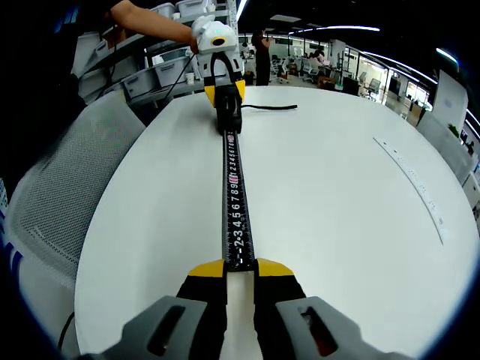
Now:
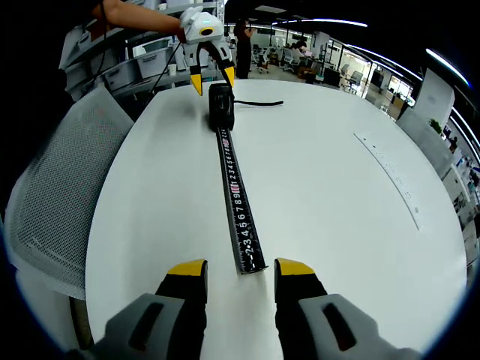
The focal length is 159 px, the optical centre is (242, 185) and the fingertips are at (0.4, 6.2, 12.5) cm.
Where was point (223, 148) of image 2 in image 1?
[226, 145]
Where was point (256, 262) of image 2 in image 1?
[245, 257]
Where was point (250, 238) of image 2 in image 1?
[241, 230]
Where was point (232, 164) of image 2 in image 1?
[234, 157]
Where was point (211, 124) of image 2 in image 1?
[218, 128]
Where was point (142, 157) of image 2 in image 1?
[149, 160]
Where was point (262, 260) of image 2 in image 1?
[251, 255]
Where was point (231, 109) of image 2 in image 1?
[238, 110]
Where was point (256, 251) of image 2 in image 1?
[247, 244]
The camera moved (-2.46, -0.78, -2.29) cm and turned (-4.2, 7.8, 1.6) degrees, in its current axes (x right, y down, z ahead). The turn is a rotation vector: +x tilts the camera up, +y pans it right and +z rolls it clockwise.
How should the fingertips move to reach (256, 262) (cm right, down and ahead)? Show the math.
Match in image 1: (245, 257)
Lens distortion: small
Corrected for the turn = (245, 257) rotated by (4.2, -7.8, -1.6) degrees = (225, 244)
Shift in x = 225 - 256 = -31 px
Pixels from centre = 225 - 242 = -17 px
Depth = (focal length × move right - pixels from centre × move ahead) / shift = (159 × (-2.46) - (-17) × (-2.29)) / (-31) = (-391.14 - 38.93) / (-31) = -430.07 / (-31) = 13.9 cm
Right of the camera ≈ 1.4 cm
Down from the camera ≈ 7.4 cm
Offset = (right, down, depth) - fingertips = (1.4, 7.4, 13.9) - (0.4, 6.2, 12.5) = (1.0, 1.2, 1.4) cm
Is that point where the fingertips would close? maybe
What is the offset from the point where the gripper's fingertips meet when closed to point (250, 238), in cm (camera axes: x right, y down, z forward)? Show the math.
Match in image 1: (241, 230)
Lens distortion: small
Corrected for the turn = (241, 230) rotated by (4.2, -7.8, -1.6) degrees = (220, 218)
Shift in x = 220 - 250 = -30 px
Pixels from centre = 220 - 242 = -22 px
Depth = (focal length × move right - pixels from centre × move ahead) / shift = (159 × (-2.46) - (-22) × (-2.29)) / (-30) = (-391.14 - 50.38) / (-30) = -441.52 / (-30) = 14.7 cm
Right of the camera ≈ 0.7 cm
Down from the camera ≈ 5.2 cm
Offset = (right, down, depth) - fingertips = (0.7, 5.2, 14.7) - (0.4, 6.2, 12.5) = (0.3, -1.0, 2.2) cm
Is that point where the fingertips would close? no
